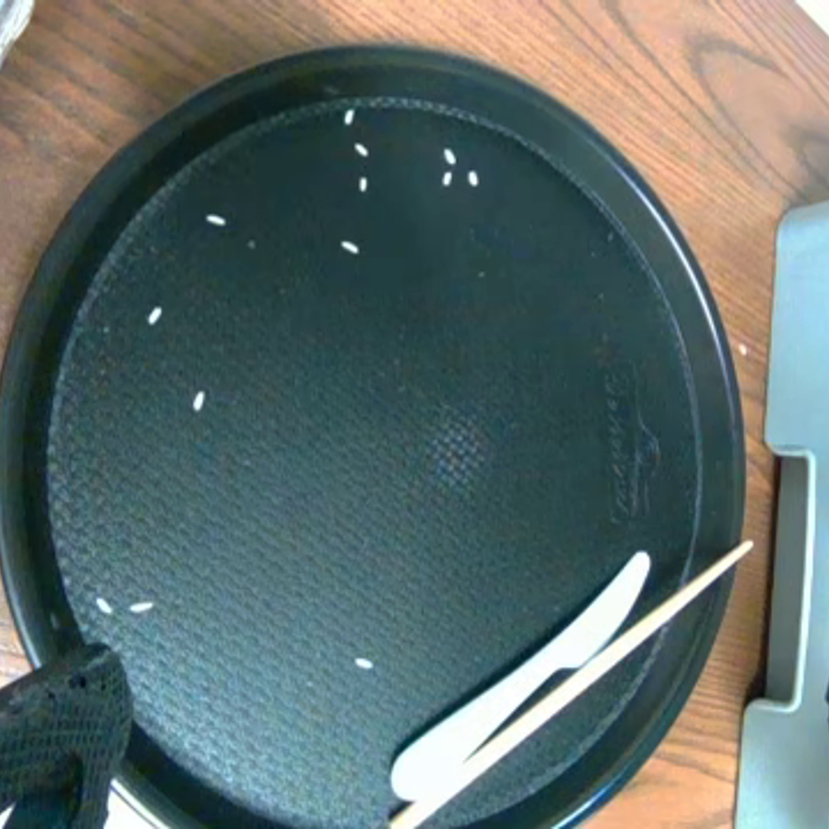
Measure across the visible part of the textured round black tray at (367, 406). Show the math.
Physical size ≈ 34.1 cm
Opposite edges: (33, 659), (639, 178)
Size in the image = √((639 - 33)² + (659 - 178)²) = 774 px
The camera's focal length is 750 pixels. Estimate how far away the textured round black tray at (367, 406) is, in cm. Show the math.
Depth = focal length · physical size / size in the image = 750 · 34.1 / 774 = 33.0 cm
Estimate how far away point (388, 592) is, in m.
0.320
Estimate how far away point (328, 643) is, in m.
0.305
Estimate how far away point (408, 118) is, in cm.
34.0
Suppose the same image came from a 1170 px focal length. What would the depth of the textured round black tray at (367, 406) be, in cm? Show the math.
Depth = focal length · physical size / size in the image = 1170 · 34.1 / 774 = 51.5 cm
